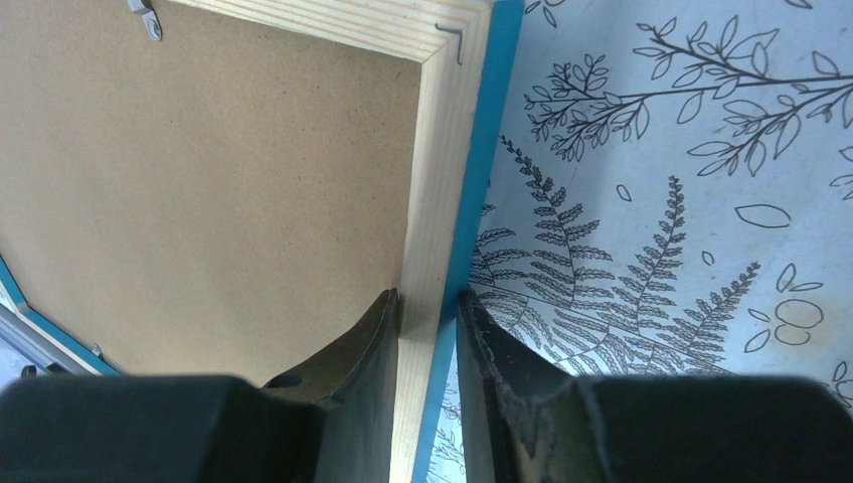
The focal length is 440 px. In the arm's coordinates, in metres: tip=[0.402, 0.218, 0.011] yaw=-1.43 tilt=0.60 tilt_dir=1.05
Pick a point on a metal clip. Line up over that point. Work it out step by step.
Metal clip: at (149, 22)
Going straight down, the gripper lands at: (428, 299)
Error right in the image ≈ -0.104 m
Error up in the image ≈ 0.085 m
Image right, in the arm's axes = (cos(yaw), sin(yaw)) = (cos(-1.43), sin(-1.43)) = (0.140, -0.990)
Image up, in the arm's axes = (-sin(yaw), cos(yaw)) = (0.990, 0.140)
Move = error right × image right + error up × image up = -0.104 × (0.140, -0.990) + 0.085 × (0.990, 0.140) = (0.070, 0.115) m
Target = tip + move = (0.402, 0.218) + (0.070, 0.115) = (0.472, 0.333) m
Distance to move = √(0.070² + 0.115²) = 0.135 m
Lined up before the move (within 0.02 m)? 0.135 ≥ 0.02, so no
